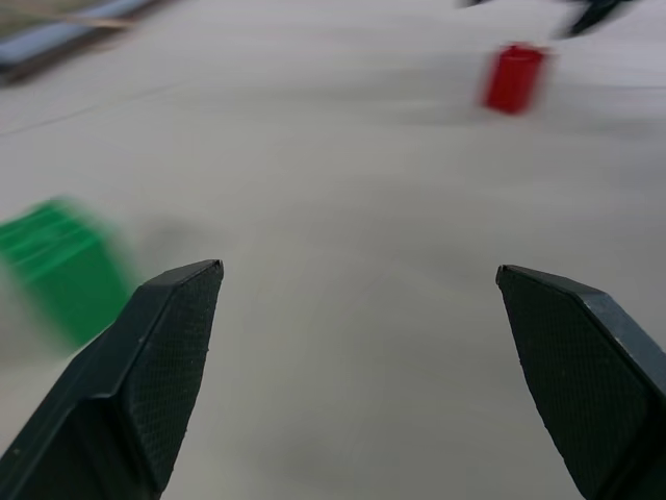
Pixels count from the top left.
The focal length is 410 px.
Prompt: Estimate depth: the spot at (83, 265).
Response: About 14.3 cm.

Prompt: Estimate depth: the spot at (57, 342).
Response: About 15.0 cm.

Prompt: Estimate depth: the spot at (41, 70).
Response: About 35.4 cm.

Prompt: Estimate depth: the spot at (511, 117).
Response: About 27.7 cm.

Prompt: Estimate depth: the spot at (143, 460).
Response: About 6.2 cm.

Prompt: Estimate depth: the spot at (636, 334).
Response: About 6.5 cm.

